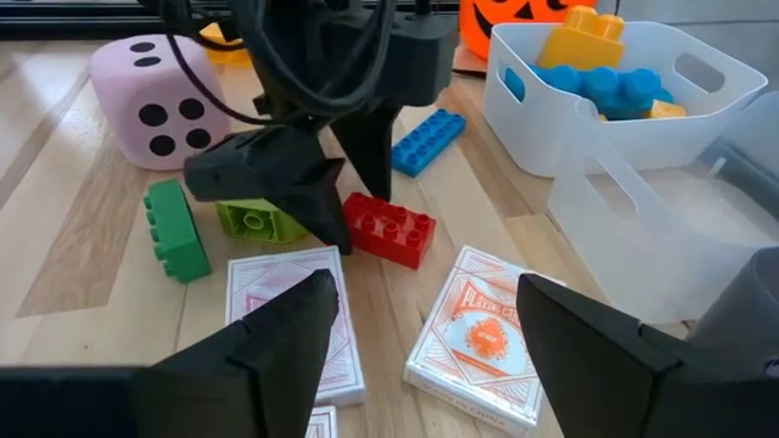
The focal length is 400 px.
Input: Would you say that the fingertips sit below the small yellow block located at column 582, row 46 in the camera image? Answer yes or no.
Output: Yes.
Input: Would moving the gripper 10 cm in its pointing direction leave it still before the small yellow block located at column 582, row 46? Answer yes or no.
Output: yes
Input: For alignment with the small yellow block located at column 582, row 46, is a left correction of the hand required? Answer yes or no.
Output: no
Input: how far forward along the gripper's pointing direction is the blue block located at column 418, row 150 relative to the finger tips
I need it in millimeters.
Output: 239 mm or so.
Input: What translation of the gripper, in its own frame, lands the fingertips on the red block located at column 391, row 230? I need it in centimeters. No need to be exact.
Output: Using the gripper's own axes, the move from the fingertips to the red block located at column 391, row 230 is 1 cm to the left, 4 cm down and 14 cm forward.
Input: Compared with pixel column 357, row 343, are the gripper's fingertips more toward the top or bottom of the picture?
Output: The gripper's fingertips are closer to the top edge than pixel column 357, row 343.
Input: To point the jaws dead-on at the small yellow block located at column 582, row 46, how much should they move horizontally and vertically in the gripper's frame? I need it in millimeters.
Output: It's 162 mm to the right and 78 mm up in the gripper's frame.
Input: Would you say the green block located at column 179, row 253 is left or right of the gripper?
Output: Hmm, left.
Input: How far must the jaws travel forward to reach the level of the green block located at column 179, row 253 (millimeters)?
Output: About 110 mm, forward only.
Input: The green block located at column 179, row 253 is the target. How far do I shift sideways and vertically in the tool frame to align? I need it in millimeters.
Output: To center the green block located at column 179, row 253 on the tool axis, the gripper moves 132 mm to the left and 42 mm down.
